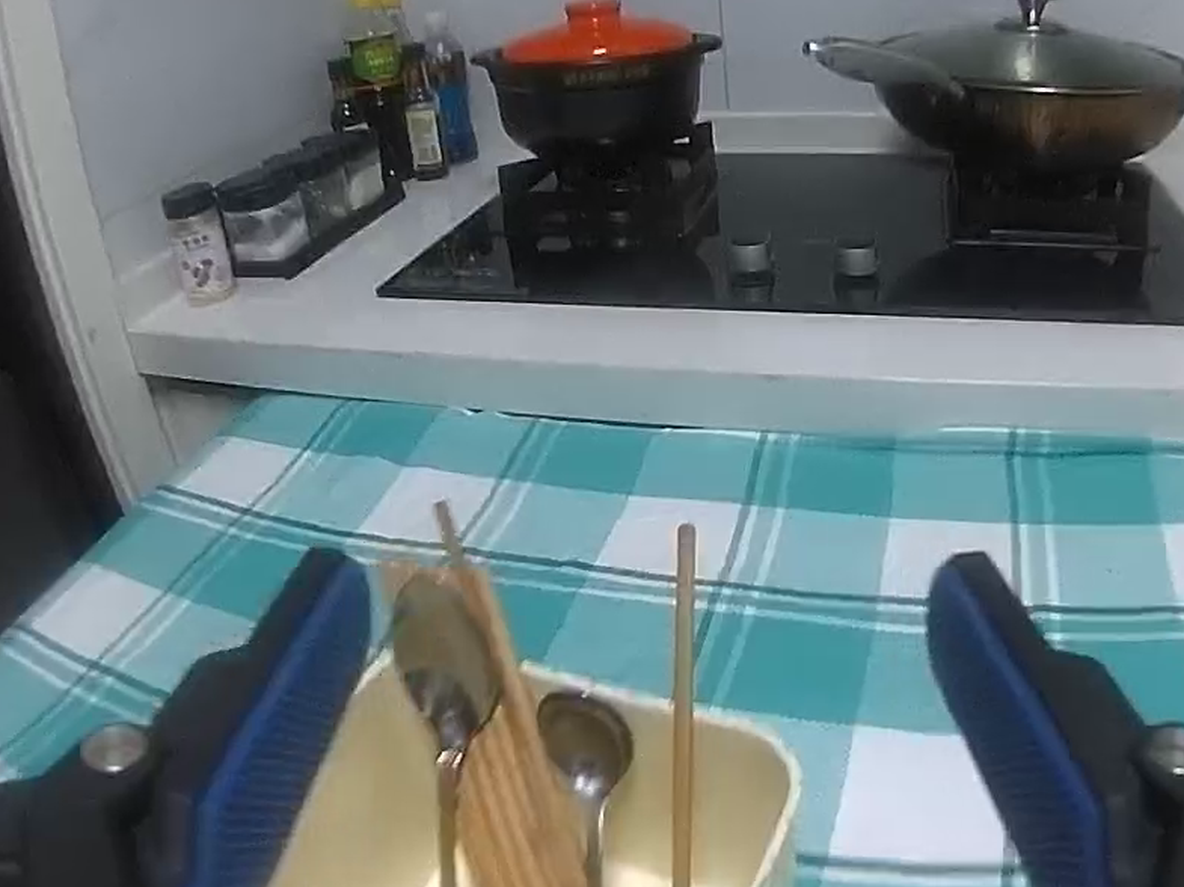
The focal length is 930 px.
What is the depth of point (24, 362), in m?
0.779
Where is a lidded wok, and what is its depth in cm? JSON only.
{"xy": [1023, 95], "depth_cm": 67.0}
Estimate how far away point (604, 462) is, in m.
0.642
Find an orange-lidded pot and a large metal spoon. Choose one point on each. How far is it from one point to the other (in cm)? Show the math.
Orange-lidded pot: pixel (596, 88), depth ~ 83.9 cm
Large metal spoon: pixel (442, 661), depth ~ 29.9 cm
Gap across the image ~ 32.5 cm
Depth gap = 83.9 - 29.9 = 54.0 cm
Distance = sqrt(gap across the image**2 + depth gap**2) = sqrt(32.5**2 + 54.0**2) = 63.0 cm
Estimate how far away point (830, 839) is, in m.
0.354
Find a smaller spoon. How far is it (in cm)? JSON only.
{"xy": [585, 736], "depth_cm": 29.6}
